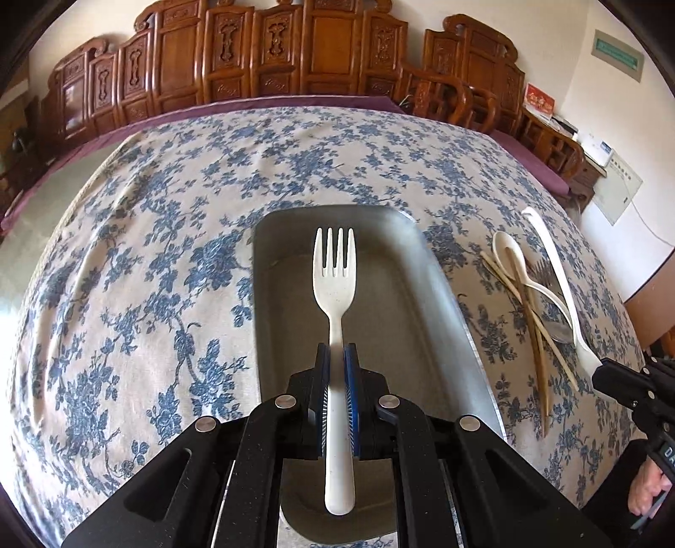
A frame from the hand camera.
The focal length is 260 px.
Which sits further from the lens, the point at column 274, row 260 or the point at column 459, row 274? Answer: Of the point at column 459, row 274 and the point at column 274, row 260, the camera is farther from the point at column 459, row 274.
In three-dimensional space, how far apart are the point at column 459, row 274 and the point at column 274, row 260 (centimetres)? Answer: The point at column 459, row 274 and the point at column 274, row 260 are 17.8 cm apart.
Are the camera and the point at column 435, row 358 separated by more than 40 cm? Answer yes or no. Answer: No.
Is it the point at column 369, row 327 or the point at column 371, row 452 that's closer to the camera? Answer: Of the two, the point at column 369, row 327 and the point at column 371, row 452, the one nearest the camera is the point at column 371, row 452.
Need depth of the point at column 550, row 349 from the camera. [centimetres] Answer: Looking through the camera, the point at column 550, row 349 is about 19.9 cm away.
